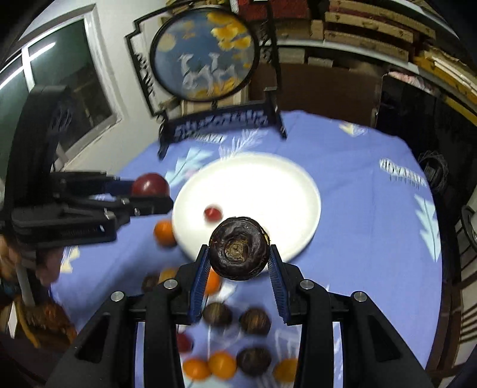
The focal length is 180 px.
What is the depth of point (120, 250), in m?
0.310
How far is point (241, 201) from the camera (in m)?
0.343
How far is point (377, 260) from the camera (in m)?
0.222
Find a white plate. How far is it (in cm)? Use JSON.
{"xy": [265, 187], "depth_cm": 35.6}
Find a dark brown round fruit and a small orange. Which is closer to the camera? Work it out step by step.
Dark brown round fruit: pixel (239, 244), depth ≈ 11.5 cm
Small orange: pixel (163, 229), depth ≈ 28.4 cm
Depths: 11.5 < 28.4
Closer to the camera: dark brown round fruit
